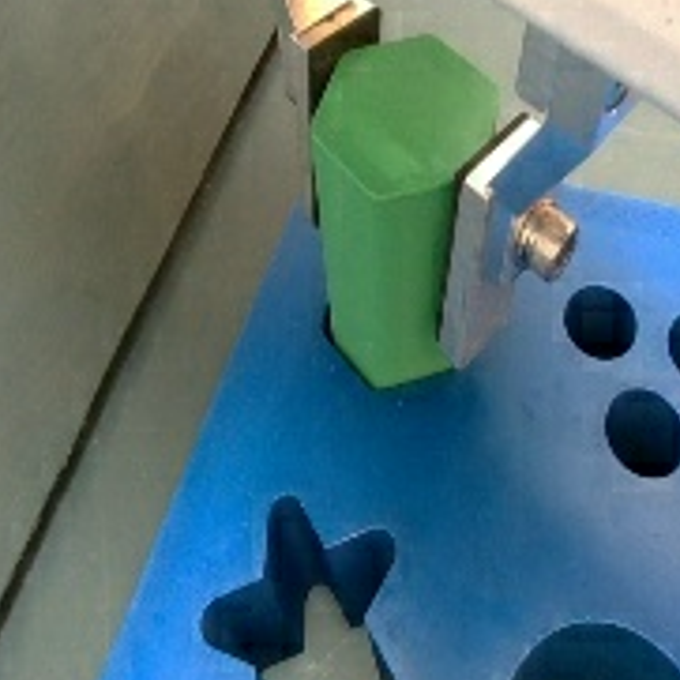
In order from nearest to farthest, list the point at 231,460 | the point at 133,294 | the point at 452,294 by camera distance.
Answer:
the point at 452,294, the point at 231,460, the point at 133,294

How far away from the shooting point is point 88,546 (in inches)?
7.96

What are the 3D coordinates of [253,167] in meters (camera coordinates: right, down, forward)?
(-0.040, -0.060, 0.279)

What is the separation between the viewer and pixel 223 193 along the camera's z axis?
0.273 meters

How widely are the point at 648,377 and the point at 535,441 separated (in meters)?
0.035

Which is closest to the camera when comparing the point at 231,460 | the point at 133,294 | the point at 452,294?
the point at 452,294

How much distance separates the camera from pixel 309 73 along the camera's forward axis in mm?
141

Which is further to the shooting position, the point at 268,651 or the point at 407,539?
the point at 268,651

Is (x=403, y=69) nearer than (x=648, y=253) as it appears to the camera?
Yes

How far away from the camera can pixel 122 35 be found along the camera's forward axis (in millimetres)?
257

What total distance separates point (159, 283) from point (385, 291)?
0.144 metres

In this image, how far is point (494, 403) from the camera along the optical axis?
0.159 m

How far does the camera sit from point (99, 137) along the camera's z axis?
0.243m

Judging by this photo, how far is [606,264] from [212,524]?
4.79 inches

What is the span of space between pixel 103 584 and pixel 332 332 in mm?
102

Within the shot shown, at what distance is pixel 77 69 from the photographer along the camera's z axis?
0.792 ft

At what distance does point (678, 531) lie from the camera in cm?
13.2

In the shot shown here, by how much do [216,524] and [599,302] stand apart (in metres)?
0.116

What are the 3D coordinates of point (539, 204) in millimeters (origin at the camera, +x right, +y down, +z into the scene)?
(42, -21, 122)

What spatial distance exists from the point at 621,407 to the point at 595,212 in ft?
0.149

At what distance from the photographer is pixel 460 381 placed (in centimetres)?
16.3

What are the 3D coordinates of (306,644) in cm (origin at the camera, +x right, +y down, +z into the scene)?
(-1.0, 6.7, 16.9)

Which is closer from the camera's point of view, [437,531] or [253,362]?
[437,531]
